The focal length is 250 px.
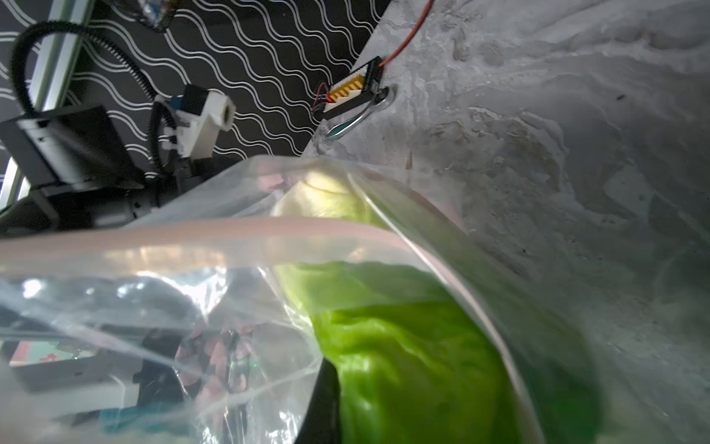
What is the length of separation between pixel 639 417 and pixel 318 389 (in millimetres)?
191

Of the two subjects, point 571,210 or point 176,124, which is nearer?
point 571,210

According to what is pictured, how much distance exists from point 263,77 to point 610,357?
1.964ft

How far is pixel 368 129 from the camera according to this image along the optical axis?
1.298 feet

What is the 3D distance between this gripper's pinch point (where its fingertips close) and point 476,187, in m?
0.21

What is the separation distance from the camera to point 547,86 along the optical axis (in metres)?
0.22

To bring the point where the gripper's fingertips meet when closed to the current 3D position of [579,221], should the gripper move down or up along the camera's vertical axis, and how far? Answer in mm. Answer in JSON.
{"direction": "up", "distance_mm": 48}

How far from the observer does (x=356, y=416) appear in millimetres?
63

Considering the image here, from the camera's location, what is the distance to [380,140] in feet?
1.20

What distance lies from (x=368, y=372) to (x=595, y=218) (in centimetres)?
20.0

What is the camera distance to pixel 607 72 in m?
0.20

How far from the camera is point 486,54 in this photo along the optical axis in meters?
0.28

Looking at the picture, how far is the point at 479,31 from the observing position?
298 millimetres

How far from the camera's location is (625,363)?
146mm

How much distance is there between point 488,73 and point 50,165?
42.9 centimetres

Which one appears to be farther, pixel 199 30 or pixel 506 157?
pixel 199 30

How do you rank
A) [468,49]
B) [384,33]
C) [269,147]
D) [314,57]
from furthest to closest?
1. [269,147]
2. [314,57]
3. [384,33]
4. [468,49]

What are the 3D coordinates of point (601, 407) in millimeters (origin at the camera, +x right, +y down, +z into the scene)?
(152, 105, 147)

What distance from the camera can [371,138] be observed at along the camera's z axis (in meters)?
0.38

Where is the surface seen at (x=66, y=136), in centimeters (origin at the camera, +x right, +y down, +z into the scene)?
(-23.4, -6.3, 20.9)

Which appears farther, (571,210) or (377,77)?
(377,77)

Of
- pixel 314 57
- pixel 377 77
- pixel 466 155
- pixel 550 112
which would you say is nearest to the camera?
pixel 550 112

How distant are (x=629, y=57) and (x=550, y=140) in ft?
0.23

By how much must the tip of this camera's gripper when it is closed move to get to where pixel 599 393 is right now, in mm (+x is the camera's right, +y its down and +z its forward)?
(153, 48, 54)

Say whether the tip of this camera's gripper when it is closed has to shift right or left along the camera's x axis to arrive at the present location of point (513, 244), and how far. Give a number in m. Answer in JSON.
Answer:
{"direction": "right", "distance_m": 0.139}

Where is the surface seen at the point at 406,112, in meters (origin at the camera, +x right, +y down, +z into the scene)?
(0.086, -0.136, 0.345)

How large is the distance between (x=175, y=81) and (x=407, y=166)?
44.7cm
